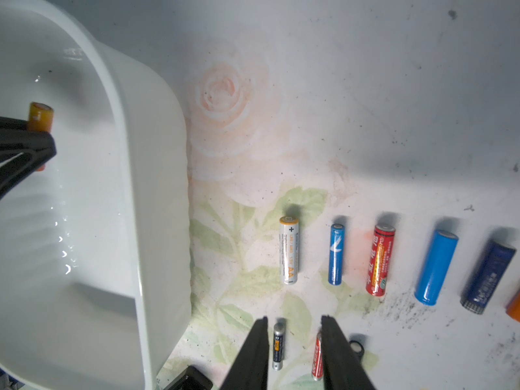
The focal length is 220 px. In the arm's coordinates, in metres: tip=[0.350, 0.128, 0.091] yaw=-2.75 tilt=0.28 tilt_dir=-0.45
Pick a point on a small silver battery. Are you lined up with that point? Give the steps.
Small silver battery: at (289, 224)
Spot straight below the gripper: (309, 243)
Gap right in the picture ≈ -0.013 m
Gap up in the picture ≈ 0.018 m
Picture right, in the arm's axes = (cos(yaw), sin(yaw)) = (cos(-2.75), sin(-2.75)) = (-0.924, -0.382)
Picture up, in the arm's axes = (-sin(yaw), cos(yaw)) = (0.382, -0.924)
Move = gap right × picture right + gap up × picture up = -0.013 × (-0.924, -0.382) + 0.018 × (0.382, -0.924) = (0.019, -0.012) m
New position = tip + move = (0.350, 0.128) + (0.019, -0.012) = (0.369, 0.116) m
Distance to move = √(0.019² + (-0.012)²) = 0.022 m
Lined up (within 0.02 m)? 0.022 ≥ 0.02, so no
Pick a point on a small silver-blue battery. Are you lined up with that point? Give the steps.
Small silver-blue battery: at (337, 233)
Spot straight below the gripper: (309, 243)
Gap right in the picture ≈ 0.021 m
Gap up in the picture ≈ 0.013 m
Picture right, in the arm's axes = (cos(yaw), sin(yaw)) = (cos(-2.75), sin(-2.75)) = (-0.924, -0.382)
Picture up, in the arm's axes = (-sin(yaw), cos(yaw)) = (0.382, -0.924)
Move = gap right × picture right + gap up × picture up = 0.021 × (-0.924, -0.382) + 0.013 × (0.382, -0.924) = (-0.014, -0.020) m
New position = tip + move = (0.350, 0.128) + (-0.014, -0.020) = (0.336, 0.108) m
Distance to move = √((-0.014)² + (-0.020)²) = 0.024 m
Lined up (within 0.02 m)? 0.024 ≥ 0.02, so no
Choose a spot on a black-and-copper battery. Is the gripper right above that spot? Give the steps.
Black-and-copper battery: at (278, 328)
Spot straight below the gripper: (309, 243)
Gap right in the picture ≈ -0.024 m
Gap up in the picture ≈ -0.078 m
Picture right, in the arm's axes = (cos(yaw), sin(yaw)) = (cos(-2.75), sin(-2.75)) = (-0.924, -0.382)
Picture up, in the arm's axes = (-sin(yaw), cos(yaw)) = (0.382, -0.924)
Move = gap right × picture right + gap up × picture up = -0.024 × (-0.924, -0.382) + (-0.078) × (0.382, -0.924) = (-0.008, 0.081) m
New position = tip + move = (0.350, 0.128) + (-0.008, 0.081) = (0.342, 0.209) m
Distance to move = √((-0.008)² + 0.081²) = 0.081 m
Lined up (within 0.02 m)? 0.081 ≥ 0.02, so no
